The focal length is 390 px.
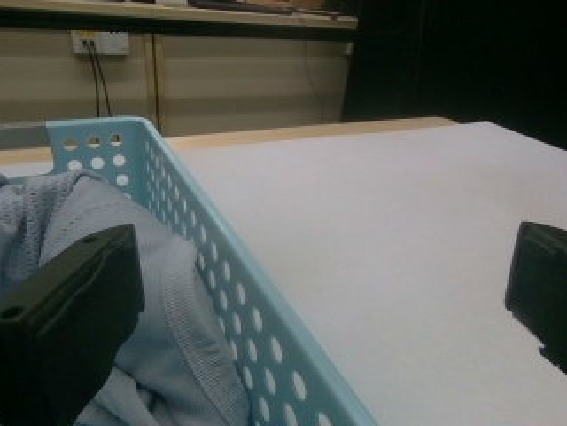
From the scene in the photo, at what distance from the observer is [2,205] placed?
0.593 ft

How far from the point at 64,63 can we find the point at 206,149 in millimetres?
1091

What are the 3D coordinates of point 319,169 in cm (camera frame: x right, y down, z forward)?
(4.3, -5.1, 45.1)

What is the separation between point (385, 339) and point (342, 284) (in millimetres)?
53

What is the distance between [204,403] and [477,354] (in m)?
0.172

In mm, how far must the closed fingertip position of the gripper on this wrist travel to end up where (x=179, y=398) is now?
93

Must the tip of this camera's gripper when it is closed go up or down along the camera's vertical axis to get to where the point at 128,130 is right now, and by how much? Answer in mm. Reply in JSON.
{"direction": "up", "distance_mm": 67}

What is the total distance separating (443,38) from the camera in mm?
1347

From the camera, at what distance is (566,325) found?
0.072 meters

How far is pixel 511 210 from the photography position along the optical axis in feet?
1.360

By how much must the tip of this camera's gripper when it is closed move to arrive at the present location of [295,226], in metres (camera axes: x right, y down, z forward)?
(0.000, 0.004, 0.224)

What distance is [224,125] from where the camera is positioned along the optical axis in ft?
5.592

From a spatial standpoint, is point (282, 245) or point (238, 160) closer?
point (282, 245)

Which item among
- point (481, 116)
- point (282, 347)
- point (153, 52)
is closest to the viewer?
point (282, 347)

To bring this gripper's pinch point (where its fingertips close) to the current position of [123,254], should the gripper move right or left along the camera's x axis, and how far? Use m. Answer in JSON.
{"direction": "left", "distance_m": 0.045}

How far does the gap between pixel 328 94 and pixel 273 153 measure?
61.22 inches

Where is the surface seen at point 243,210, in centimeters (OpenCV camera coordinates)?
(-3.6, -0.2, 35.3)

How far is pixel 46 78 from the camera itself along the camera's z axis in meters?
1.251

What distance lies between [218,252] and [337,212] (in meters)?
0.218

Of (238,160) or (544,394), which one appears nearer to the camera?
(544,394)

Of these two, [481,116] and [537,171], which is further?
[481,116]

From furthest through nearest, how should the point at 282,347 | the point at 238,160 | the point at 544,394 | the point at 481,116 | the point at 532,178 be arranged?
the point at 481,116, the point at 532,178, the point at 238,160, the point at 544,394, the point at 282,347

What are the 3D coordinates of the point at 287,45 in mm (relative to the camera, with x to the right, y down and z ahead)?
(20, -729, 1670)

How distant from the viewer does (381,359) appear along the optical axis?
222 mm

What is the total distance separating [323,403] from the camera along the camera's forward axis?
102 mm

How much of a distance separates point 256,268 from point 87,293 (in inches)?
2.85

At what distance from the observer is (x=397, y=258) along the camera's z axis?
0.312 meters
